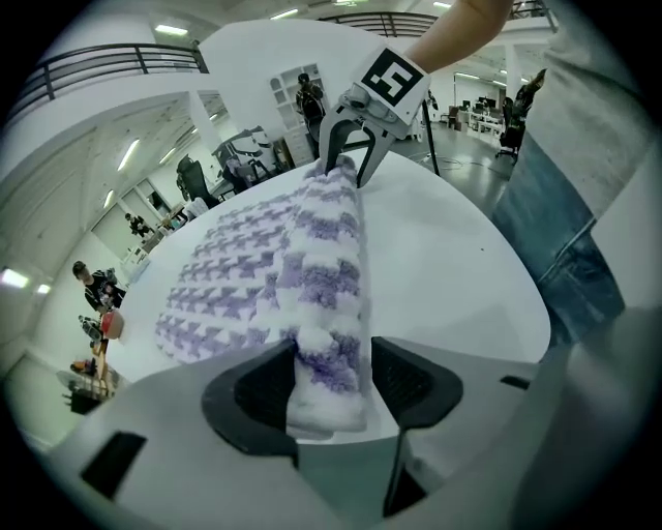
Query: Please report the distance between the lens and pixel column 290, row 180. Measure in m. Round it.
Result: 0.40 m
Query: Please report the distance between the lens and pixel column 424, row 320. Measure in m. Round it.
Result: 0.12 m
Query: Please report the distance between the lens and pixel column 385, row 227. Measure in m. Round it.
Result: 0.20 m
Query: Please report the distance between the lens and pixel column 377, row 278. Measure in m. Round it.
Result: 0.16 m
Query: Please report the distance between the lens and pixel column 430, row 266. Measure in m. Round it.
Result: 0.15 m
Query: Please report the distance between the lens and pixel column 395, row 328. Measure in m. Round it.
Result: 0.12 m
